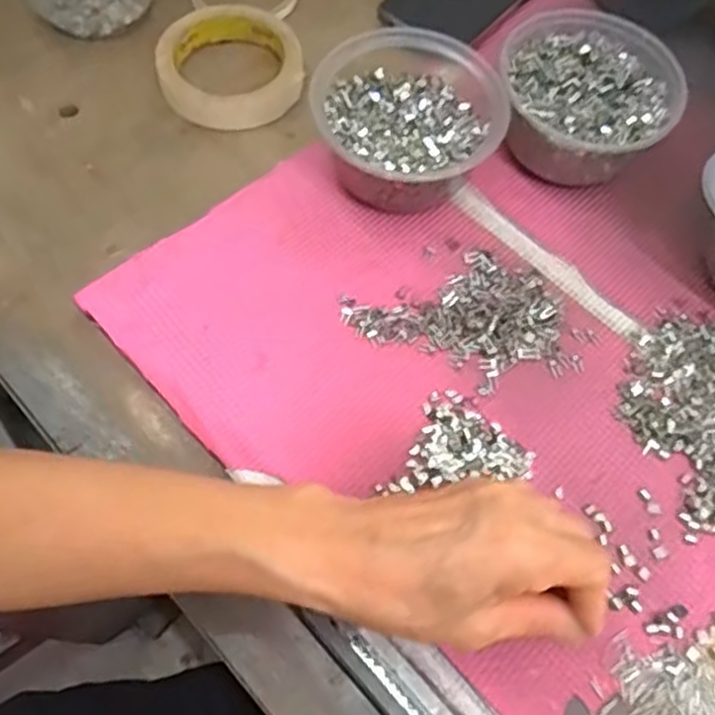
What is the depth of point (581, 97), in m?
0.459
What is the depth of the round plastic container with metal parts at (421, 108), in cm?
46.6
